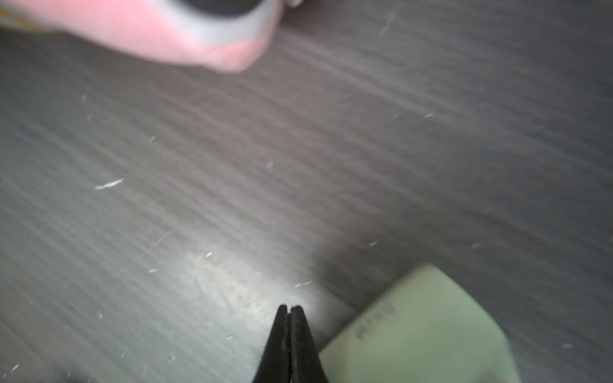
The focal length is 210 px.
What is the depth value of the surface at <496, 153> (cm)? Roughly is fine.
roughly 9 centimeters
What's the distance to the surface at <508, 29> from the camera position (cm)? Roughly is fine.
roughly 9 centimeters
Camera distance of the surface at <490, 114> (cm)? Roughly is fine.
roughly 9 centimeters
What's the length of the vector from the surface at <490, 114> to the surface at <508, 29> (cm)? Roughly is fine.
roughly 3 centimeters
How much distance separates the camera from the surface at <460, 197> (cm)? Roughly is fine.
roughly 10 centimeters
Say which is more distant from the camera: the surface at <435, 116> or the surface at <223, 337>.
the surface at <223, 337>
